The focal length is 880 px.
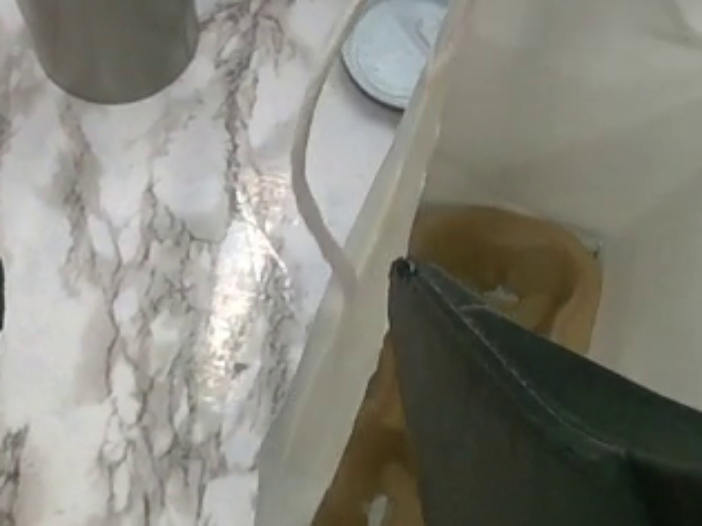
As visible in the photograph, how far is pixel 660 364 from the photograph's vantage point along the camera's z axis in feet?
1.204

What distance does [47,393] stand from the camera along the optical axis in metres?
0.465

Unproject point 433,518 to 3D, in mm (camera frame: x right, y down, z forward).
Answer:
(11, 36, 130)

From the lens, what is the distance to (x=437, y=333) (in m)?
0.124

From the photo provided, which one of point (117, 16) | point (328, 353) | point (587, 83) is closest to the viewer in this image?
point (328, 353)

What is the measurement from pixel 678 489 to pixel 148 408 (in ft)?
1.420

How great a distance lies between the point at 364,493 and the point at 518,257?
5.65 inches

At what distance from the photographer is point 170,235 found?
19.67 inches

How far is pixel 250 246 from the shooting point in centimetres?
50.3

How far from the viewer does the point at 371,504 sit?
0.463m

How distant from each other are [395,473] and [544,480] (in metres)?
0.392

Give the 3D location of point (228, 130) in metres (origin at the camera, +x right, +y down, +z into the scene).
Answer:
(-0.075, -0.081, 0.523)

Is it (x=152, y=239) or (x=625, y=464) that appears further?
(x=152, y=239)

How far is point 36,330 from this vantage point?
1.556ft

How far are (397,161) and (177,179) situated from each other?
28.9 centimetres

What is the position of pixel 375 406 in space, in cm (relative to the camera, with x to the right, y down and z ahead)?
(1.1, 7.0, 44.5)

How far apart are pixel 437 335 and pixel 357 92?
0.433m

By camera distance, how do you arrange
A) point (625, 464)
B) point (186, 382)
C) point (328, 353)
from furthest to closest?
point (186, 382), point (328, 353), point (625, 464)

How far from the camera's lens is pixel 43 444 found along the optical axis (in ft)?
1.500

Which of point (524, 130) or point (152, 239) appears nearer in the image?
point (524, 130)

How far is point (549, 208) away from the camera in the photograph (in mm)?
452

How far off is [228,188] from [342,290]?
0.292 metres

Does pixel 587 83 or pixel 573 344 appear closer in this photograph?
pixel 587 83
